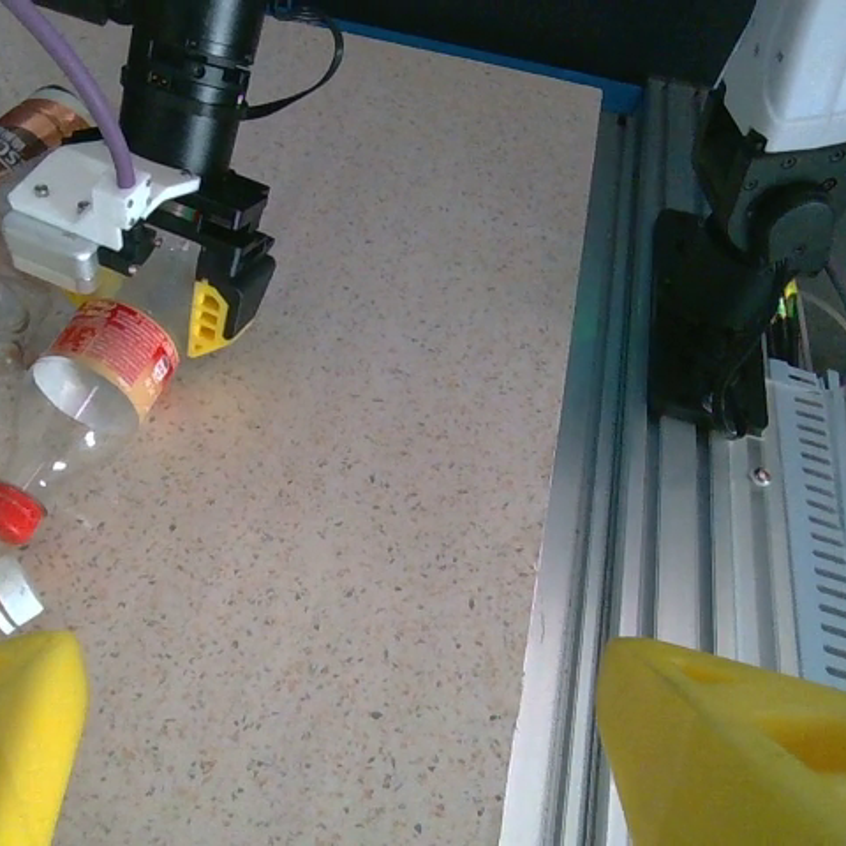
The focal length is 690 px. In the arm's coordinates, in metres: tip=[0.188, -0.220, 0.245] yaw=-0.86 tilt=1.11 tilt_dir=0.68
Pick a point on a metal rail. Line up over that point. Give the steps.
Metal rail: pixel (594, 531)
Going straight down, the gripper lands at: (300, 843)
Gap right in the picture: about 0.154 m
Gap up in the picture: about 0.150 m
Picture right, in the arm's axes = (cos(yaw), sin(yaw)) = (cos(-0.86), sin(-0.86)) = (0.652, -0.758)
Picture up, in the arm's axes = (-sin(yaw), cos(yaw)) = (0.758, 0.652)
Move = gap right * picture right + gap up * picture up = 0.154 * (0.652, -0.758) + 0.150 * (0.758, 0.652) = (0.214, -0.019) m
Goal = tip + move = (0.188, -0.220) + (0.214, -0.019) = (0.402, -0.239) m
Length of the move = sqrt(0.214^2 + (-0.019)^2) = 0.215 m
Lined up before the move (within 0.02 m)? 0.215 >= 0.02, so no
